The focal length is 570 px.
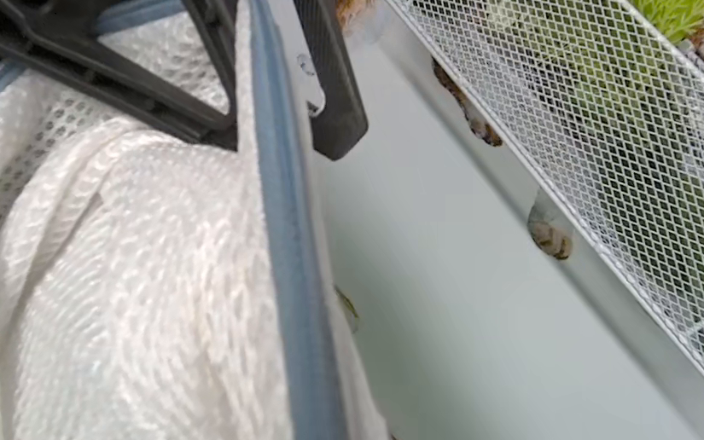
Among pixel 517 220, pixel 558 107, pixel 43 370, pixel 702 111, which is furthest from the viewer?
pixel 517 220

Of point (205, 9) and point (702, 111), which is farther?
point (702, 111)

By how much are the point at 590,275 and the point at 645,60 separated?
8.99 inches

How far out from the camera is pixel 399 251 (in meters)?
0.618

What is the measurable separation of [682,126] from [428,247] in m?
0.304

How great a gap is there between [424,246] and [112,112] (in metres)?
0.473

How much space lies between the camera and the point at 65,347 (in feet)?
0.411

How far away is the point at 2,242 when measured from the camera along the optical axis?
5.27 inches

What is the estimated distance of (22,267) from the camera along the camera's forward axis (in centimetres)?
13.5

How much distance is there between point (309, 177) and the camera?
8.6 cm

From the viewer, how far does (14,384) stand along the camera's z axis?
5.05 inches

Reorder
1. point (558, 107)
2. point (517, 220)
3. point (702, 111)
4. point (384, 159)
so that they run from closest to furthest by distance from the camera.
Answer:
1. point (702, 111)
2. point (558, 107)
3. point (517, 220)
4. point (384, 159)

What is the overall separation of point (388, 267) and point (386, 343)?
0.082m

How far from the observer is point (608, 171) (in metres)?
0.370

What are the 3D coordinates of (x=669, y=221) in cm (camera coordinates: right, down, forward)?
(19.5, 0.0, 35.7)

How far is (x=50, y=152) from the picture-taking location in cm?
13.9

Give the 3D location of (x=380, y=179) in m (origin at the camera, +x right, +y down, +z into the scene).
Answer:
(0.029, -0.041, 0.618)

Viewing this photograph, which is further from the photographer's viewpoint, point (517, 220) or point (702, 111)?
point (517, 220)

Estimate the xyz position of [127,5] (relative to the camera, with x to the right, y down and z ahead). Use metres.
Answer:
(-0.060, -0.053, 0.149)

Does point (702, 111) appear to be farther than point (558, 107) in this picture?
No

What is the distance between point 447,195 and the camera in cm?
57.4

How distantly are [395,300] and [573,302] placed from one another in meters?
0.190

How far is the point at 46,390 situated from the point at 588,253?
46.3 cm
